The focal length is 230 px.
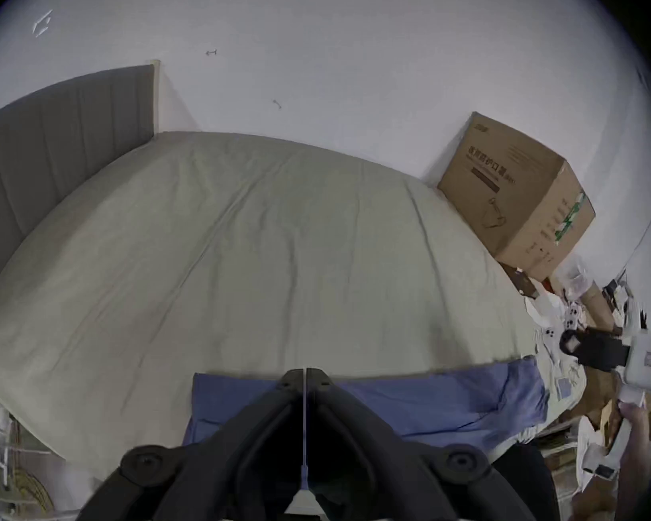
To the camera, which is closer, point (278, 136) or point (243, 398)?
point (243, 398)

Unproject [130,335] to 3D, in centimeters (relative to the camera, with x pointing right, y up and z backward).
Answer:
(-25.4, -9.5, -20.9)

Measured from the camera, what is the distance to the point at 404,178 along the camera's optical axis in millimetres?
1021

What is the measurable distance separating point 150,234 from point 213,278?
6.92 inches

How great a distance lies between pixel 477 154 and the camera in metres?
0.88

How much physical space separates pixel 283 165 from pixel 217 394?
0.69 m

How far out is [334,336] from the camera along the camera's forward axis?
1.010 ft

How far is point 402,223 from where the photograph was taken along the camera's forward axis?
63.1 cm

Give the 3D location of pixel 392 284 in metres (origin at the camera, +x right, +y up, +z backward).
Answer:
(0.130, -0.045, -0.426)

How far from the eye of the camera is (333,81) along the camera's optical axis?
78.9 centimetres

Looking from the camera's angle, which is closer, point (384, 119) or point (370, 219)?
point (370, 219)

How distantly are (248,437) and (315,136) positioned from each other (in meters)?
1.11

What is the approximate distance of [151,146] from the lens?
0.65 metres

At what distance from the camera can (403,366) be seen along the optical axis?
30.2 cm

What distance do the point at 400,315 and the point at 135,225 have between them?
0.54 m

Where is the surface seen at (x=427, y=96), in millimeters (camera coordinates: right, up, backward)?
(497, 778, -831)

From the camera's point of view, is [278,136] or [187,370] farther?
[278,136]

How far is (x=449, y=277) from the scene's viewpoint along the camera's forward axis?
1.684 feet

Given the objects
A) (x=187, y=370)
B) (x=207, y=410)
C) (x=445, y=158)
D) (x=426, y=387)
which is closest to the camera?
(x=207, y=410)

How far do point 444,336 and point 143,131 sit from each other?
126.1 centimetres

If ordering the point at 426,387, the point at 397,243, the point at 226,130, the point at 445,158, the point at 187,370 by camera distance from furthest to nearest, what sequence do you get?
the point at 445,158 → the point at 226,130 → the point at 397,243 → the point at 426,387 → the point at 187,370

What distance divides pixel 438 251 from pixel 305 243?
0.39 metres

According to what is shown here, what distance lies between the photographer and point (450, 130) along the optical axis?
3.119ft
